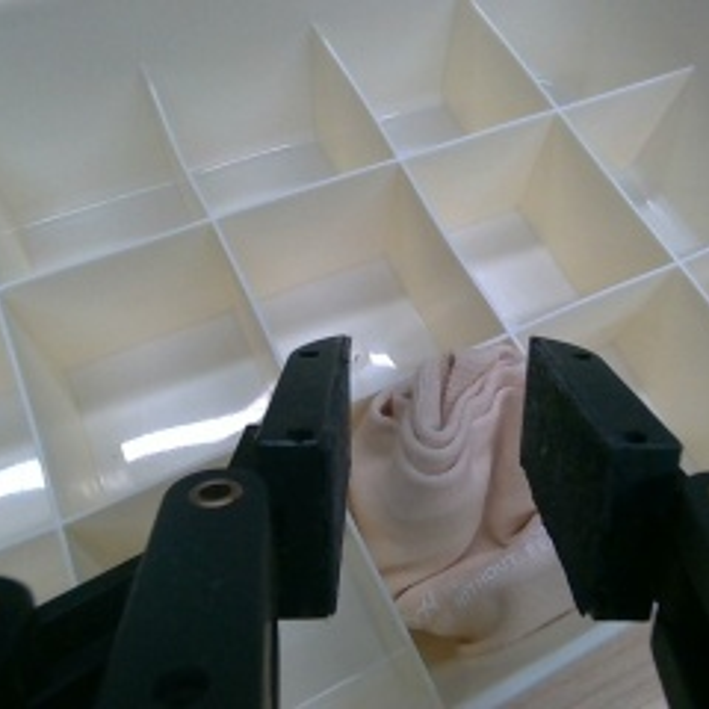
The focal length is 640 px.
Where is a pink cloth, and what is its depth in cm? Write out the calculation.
Pixel: (459, 488)
Opposite edges: (424, 360), (479, 647)
Span in pixels = √((479 - 424)² + (647 - 360)²) = 292 px
Real span ≈ 6.8 cm
Distance from the camera = focal length · real span / span in pixels = 640 · 6.8 / 292 = 14.9 cm
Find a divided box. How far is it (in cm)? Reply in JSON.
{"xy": [93, 163], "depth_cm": 21.8}
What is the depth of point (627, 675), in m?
0.179
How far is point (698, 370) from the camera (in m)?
0.190
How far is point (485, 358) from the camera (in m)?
0.159
